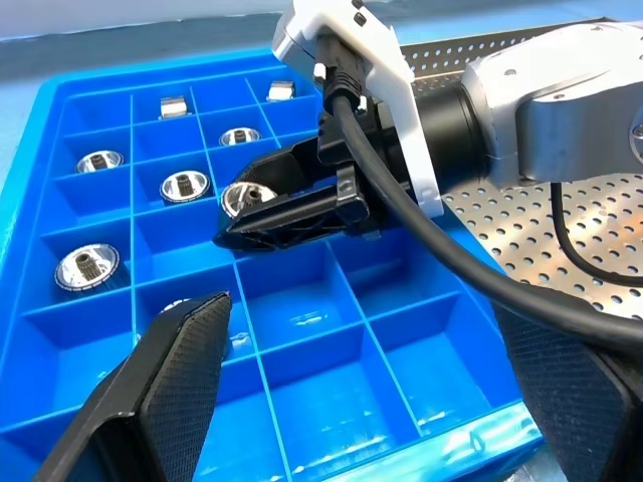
Could you tell me how far apart the blue tray at pixel (333, 391) and the surface at (8, 102) really are?
Answer: ~434 mm
Would the surface at (589, 218) be farther from the viewpoint than the blue tray at pixel (333, 391)?
Answer: Yep
What is the depth value of the surface at (8, 102)?
Answer: ~392 mm
